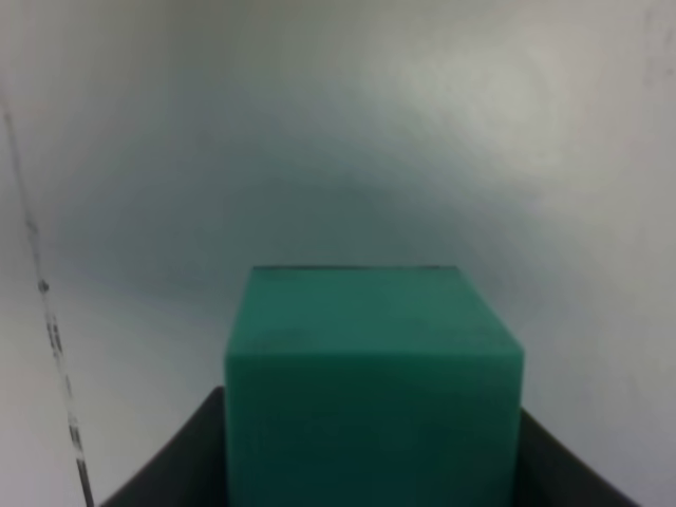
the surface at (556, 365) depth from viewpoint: 7.6 inches.
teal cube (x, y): (373, 380)
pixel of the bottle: Not in view.
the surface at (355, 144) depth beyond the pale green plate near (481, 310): No pale green plate in this image.
